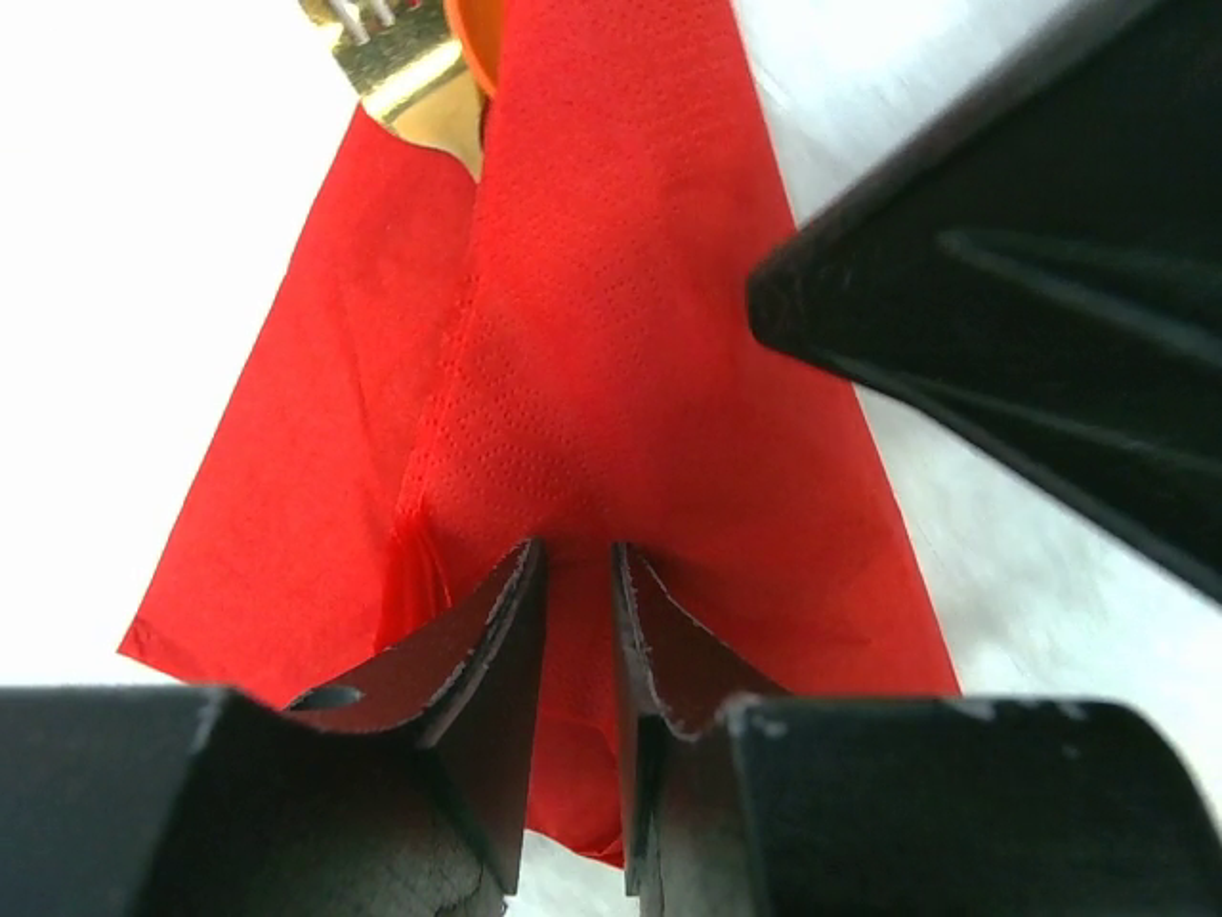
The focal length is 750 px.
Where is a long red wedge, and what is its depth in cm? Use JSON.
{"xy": [631, 344], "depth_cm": 14.2}
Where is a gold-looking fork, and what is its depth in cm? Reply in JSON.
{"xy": [392, 58], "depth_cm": 13.3}
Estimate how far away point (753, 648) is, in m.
0.15
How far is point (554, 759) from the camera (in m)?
0.16
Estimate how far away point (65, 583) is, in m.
0.15
